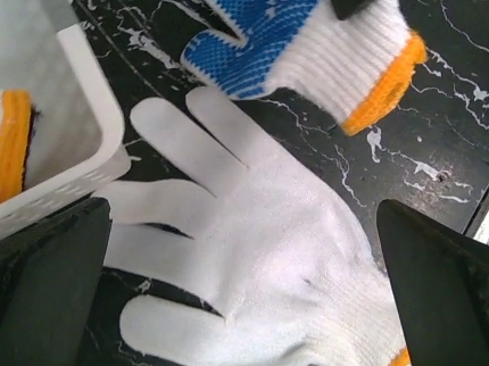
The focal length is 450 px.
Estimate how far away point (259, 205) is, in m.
0.271
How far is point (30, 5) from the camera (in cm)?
28.9
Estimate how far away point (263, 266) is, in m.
0.262
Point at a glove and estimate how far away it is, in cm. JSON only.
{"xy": [274, 252], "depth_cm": 26.3}
